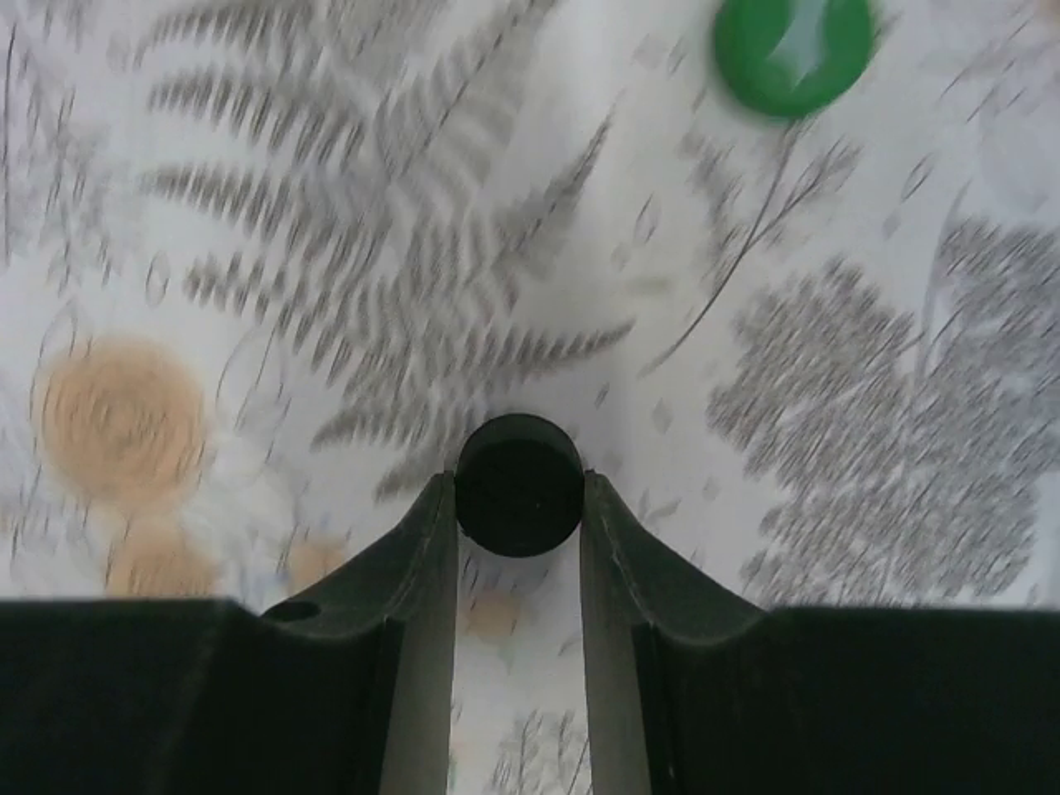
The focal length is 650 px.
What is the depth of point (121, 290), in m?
0.144
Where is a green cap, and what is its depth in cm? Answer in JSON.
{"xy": [789, 57], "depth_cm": 12.2}
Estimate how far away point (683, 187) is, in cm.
13.9
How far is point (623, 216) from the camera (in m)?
0.141
